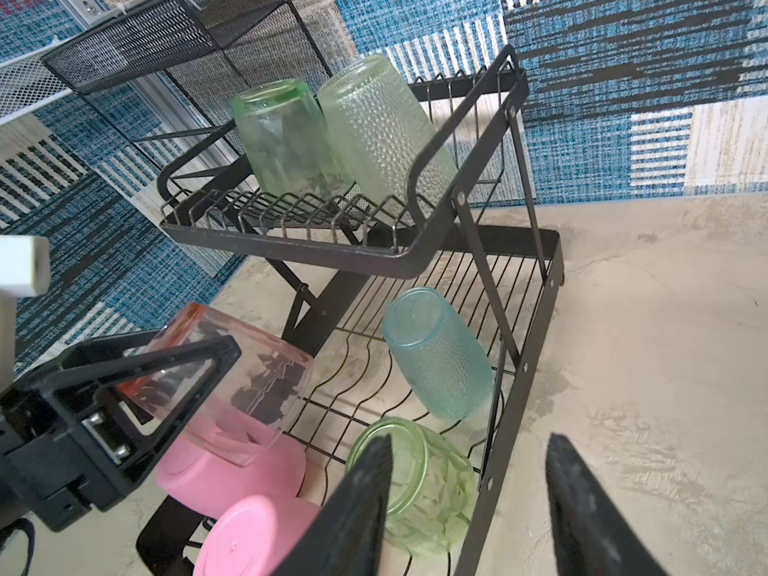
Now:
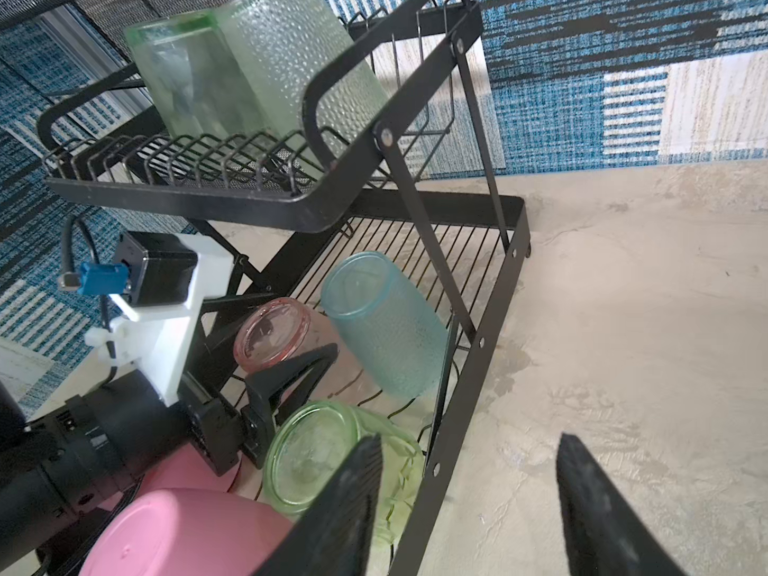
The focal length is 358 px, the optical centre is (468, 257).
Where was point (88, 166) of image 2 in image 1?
[189, 213]
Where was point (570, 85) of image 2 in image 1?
[599, 124]
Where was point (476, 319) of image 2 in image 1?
[519, 344]
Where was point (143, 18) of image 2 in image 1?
[214, 72]
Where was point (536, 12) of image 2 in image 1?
[568, 62]
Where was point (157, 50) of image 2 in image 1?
[257, 119]
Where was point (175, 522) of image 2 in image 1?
[274, 524]
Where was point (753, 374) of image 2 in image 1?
out of view
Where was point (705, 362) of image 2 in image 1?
[737, 388]
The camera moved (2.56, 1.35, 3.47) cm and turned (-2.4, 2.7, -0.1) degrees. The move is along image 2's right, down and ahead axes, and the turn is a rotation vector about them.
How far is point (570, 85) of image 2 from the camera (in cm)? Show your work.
Match in image 1: (599, 124)
Lens distortion: small, but non-square pixels can throw off triangulation
Depth ≈ 44.8 cm
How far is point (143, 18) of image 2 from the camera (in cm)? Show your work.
Match in image 1: (214, 72)
Lens distortion: small, but non-square pixels can throw off triangulation
Depth ≈ 52.0 cm
